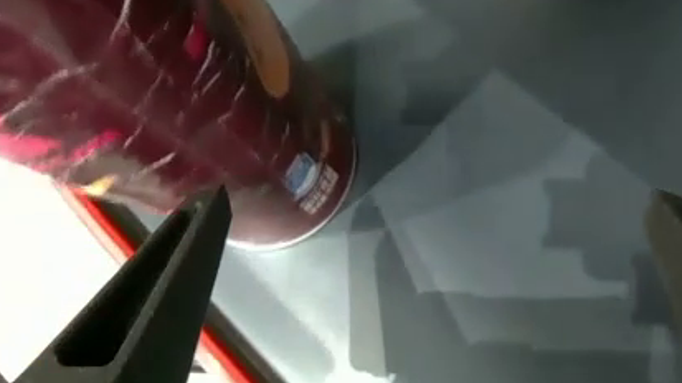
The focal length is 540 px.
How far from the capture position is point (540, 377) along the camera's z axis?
185 mm

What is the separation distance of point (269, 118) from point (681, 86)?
0.169 metres

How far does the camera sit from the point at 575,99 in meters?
0.215

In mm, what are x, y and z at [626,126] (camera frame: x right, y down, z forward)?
(115, -26, 207)

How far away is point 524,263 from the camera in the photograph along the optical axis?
199mm

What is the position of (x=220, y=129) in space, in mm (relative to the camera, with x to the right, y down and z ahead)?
(-28, -14, 132)

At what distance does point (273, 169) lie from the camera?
0.161 meters

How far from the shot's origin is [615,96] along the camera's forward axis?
0.211 meters

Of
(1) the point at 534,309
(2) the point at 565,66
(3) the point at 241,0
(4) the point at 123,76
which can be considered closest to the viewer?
(4) the point at 123,76

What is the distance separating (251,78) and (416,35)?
126 millimetres

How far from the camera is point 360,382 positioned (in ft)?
0.652

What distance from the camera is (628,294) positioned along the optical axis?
18.7 centimetres

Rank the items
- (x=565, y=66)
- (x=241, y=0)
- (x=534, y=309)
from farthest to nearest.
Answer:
(x=565, y=66) → (x=534, y=309) → (x=241, y=0)

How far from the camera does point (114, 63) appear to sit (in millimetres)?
100

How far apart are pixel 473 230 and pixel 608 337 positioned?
6.3 centimetres

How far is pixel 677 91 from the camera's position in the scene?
20.6 centimetres

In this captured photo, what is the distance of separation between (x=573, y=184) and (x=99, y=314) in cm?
17.5

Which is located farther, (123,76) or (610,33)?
(610,33)

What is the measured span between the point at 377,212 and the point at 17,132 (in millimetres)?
137

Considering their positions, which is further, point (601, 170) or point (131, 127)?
point (601, 170)

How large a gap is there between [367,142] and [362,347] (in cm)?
8.4

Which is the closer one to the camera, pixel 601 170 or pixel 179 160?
pixel 179 160

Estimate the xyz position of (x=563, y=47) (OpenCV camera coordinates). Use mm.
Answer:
(95, -61, 223)
